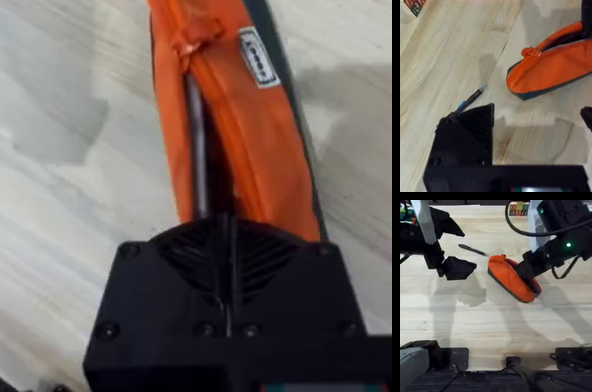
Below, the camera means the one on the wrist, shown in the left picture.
Q: How much is the distance from the narrow dark slit at (196,142) to the point at (18,148), in inches? Reply in plain English.
A: The Euclidean distance from the narrow dark slit at (196,142) to the point at (18,148) measures 7.8 inches.
Q: Estimate, in the real 3D scene, the distance from the point at (369,123) to the point at (79,297). (in inches) Reply in plain English.
A: Between the point at (369,123) and the point at (79,297), the distance is 10.9 inches.
Q: Tell me if the narrow dark slit at (196,142) is beyond 4 inches from the camera. True or false?
A: true
Q: Checking: how far is the point at (389,220) from my camera right now, in inches? Reply in plain English.
A: The photo places the point at (389,220) at a depth of 10.5 inches.
Q: Estimate the distance between the camera and the point at (18,148). (in inches) Reply in plain English.
A: The camera depth at the point at (18,148) is 13.3 inches.
Q: What depth does the camera see the point at (305,110) at, in inches? Reply in plain English.
A: The point at (305,110) has a depth from the camera of 10.5 inches.
